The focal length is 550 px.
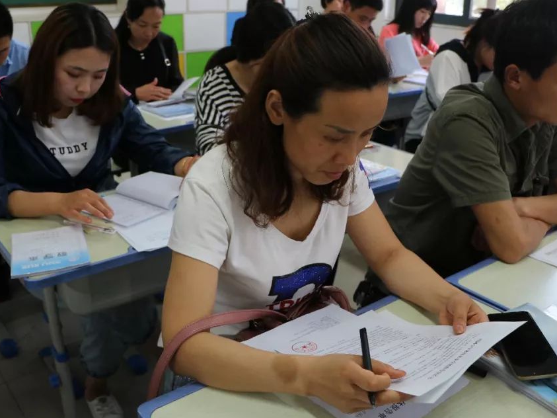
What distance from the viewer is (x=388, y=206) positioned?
1696mm

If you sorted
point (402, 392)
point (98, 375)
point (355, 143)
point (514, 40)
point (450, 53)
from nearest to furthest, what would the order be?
point (402, 392), point (355, 143), point (514, 40), point (98, 375), point (450, 53)

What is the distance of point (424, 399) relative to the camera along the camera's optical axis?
2.54ft

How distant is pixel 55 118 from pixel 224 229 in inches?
41.4

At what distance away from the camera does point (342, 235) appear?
1.20m

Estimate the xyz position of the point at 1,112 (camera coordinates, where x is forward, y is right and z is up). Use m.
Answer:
(1.68, -0.83, 0.29)

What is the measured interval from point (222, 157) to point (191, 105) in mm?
2062

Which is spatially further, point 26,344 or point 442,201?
point 26,344

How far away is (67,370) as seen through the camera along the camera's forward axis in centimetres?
154

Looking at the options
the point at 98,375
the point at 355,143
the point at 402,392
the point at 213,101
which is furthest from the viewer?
the point at 213,101

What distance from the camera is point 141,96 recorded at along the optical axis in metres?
3.17

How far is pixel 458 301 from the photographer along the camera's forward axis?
1058mm

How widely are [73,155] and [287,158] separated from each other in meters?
1.06

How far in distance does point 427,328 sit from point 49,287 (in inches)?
36.4

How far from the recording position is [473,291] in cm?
122

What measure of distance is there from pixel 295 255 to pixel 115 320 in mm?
913

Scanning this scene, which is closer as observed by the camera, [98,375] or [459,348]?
[459,348]

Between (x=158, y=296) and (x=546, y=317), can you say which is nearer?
(x=546, y=317)

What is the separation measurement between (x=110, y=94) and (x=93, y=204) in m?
0.47

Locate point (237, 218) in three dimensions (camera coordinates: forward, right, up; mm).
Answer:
(1031, -77, -18)

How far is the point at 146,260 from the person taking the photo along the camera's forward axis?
1.64 meters

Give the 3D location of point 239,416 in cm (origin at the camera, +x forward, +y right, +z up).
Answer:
(83, -6, -32)

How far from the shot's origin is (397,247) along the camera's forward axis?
4.06ft
